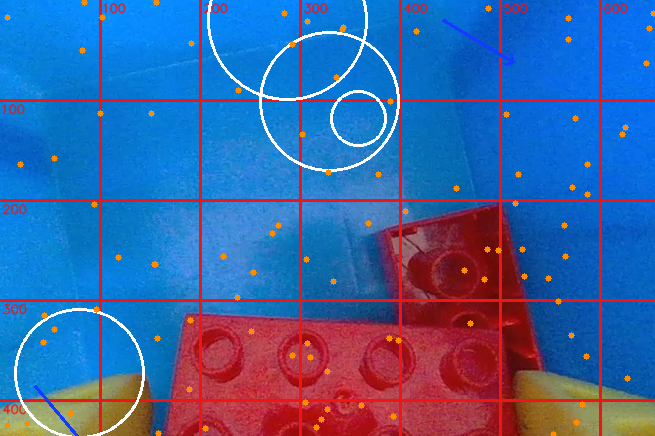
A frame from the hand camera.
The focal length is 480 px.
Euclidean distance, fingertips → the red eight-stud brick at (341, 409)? 0.8 centimetres.
